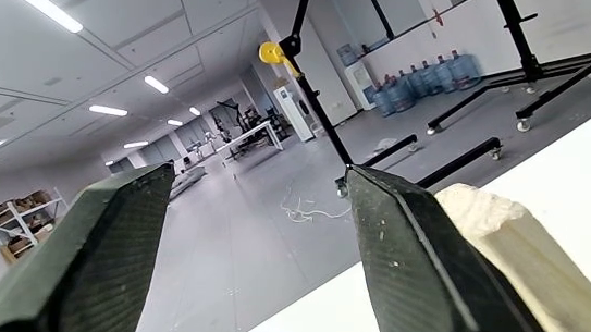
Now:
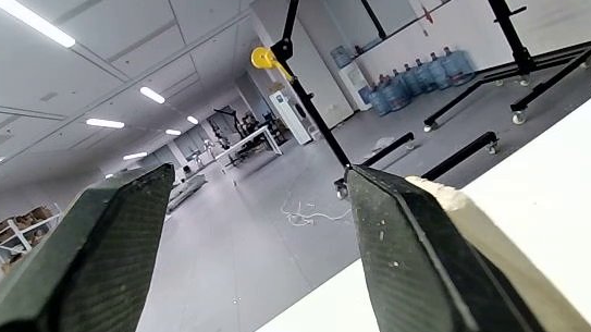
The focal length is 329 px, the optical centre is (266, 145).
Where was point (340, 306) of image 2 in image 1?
[347, 304]
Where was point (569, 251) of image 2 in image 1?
[581, 262]
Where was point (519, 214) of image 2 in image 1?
hidden
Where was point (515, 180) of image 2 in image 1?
[526, 188]
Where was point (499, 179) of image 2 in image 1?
[510, 186]
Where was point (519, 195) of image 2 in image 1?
[531, 204]
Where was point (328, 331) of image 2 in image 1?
[335, 328]
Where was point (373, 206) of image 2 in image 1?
on the gripper
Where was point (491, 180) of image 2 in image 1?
[502, 187]
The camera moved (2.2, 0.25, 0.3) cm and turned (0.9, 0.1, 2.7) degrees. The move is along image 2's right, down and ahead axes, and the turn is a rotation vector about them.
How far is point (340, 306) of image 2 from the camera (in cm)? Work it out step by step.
In image 1: (347, 304)
Lens distortion: small
With the camera's turn undone = (347, 304) rotated by (-0.9, -0.1, -2.7) degrees = (355, 306)
Parallax in x = 355 - 340 = 15 px
Pixels from centre = 355 - 266 = 89 px
Depth = (focal length * move right - pixels from centre * move ahead) / parallax = (329 * 2.2 - 89 * 0.3) / 15 = (723.8 - 26.7) / 15 = 697.1 / 15 = 46.5 cm
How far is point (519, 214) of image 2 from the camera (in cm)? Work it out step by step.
In image 1: hidden, so can't triangulate
Estimated depth ~ 41.8 cm
